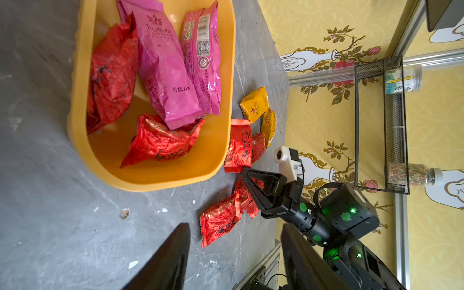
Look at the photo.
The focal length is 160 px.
Query: Is the orange-yellow tea bag @ (255, 103) less broad than 4 cm? Reply YES or NO.
Result: NO
Query: In the picture, does the path from the orange-yellow tea bag @ (255, 103) to the red tea bag @ (239, 153) go down or up?
Result: down
